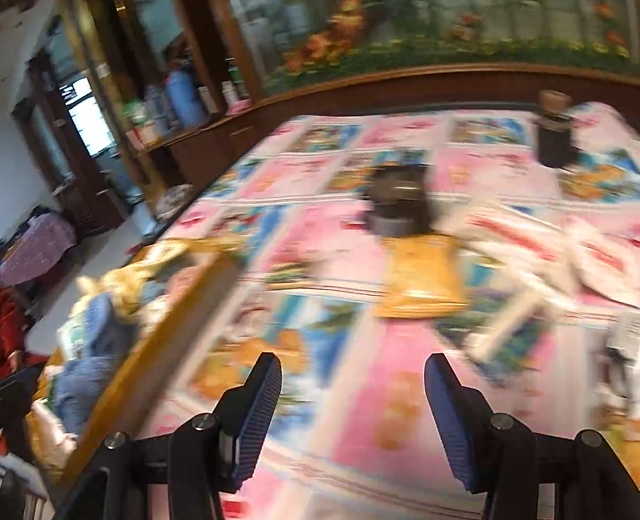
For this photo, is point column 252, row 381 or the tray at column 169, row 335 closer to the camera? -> point column 252, row 381
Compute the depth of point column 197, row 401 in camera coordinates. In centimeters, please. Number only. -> 22.9
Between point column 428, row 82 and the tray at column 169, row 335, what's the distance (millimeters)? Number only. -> 1226
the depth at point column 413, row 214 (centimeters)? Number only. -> 25.1
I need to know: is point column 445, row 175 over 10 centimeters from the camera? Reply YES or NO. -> YES.
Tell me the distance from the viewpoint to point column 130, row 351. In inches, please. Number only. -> 10.2
